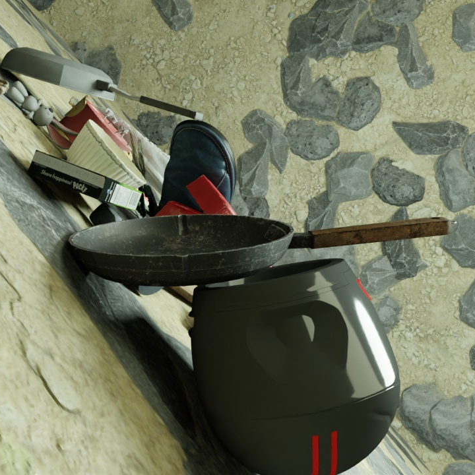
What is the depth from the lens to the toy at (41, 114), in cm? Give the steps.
Edges: (10, 86), (71, 142)
Physical span across the view ≈ 11.5 cm
Span in pixels = √((71 - 10)² + (142 - 86)²) = 83 px
Focal length ≈ 610 px
Depth = focal length × physical span / span in pixels = 610 × 11.5 / 83 = 84.5 cm
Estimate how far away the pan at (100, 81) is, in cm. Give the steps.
Edges: (4, 55), (202, 114)
Physical span across the view ≈ 31.4 cm
Span in pixels = √((202 - 4)² + (114 - 55)²) = 207 px
Depth = focal length × physical span / span in pixels = 610 × 31.4 / 207 = 92.5 cm
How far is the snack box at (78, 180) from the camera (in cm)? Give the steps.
Edges: (31, 161), (140, 203)
Physical span across the view ≈ 13.1 cm
Span in pixels = √((140 - 31)² + (203 - 161)²) = 117 px
Depth = focal length × physical span / span in pixels = 610 × 13.1 / 117 = 68.3 cm
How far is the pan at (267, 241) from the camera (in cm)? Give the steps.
Edges: (70, 253), (448, 233)
Physical span across the view ≈ 35.0 cm
Span in pixels = √((448 - 70)² + (253 - 233)²) = 379 px
Depth = focal length × physical span / span in pixels = 610 × 35.0 / 379 = 56.3 cm
